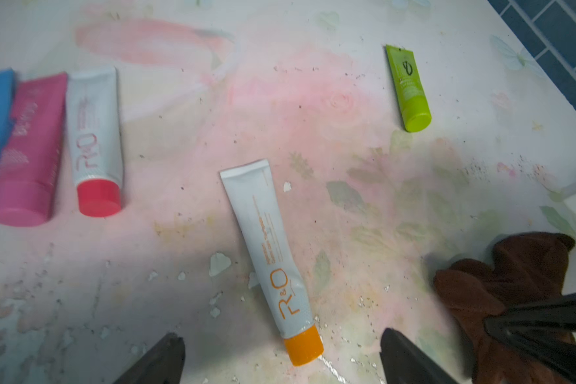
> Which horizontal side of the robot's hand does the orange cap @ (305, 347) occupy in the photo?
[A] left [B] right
B
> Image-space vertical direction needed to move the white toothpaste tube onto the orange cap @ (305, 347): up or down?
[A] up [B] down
B
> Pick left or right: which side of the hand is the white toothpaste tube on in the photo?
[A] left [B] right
A
